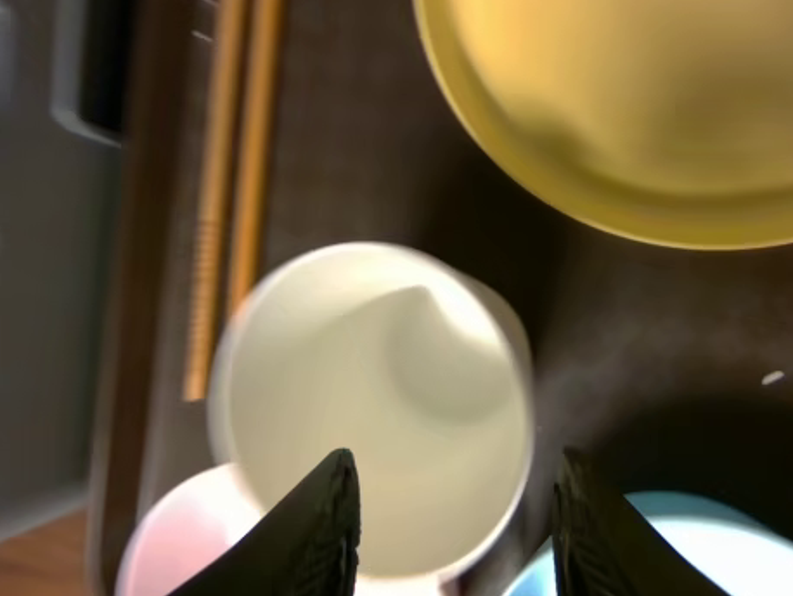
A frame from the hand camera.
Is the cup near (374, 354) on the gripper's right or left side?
left
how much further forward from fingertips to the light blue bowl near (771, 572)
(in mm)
33 mm
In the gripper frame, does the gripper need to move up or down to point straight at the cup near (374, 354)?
down
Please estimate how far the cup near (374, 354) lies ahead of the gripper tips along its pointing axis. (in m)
0.093 m
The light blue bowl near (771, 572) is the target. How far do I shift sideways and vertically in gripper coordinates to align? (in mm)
right 86 mm and down 59 mm
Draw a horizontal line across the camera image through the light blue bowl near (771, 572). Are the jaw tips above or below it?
above
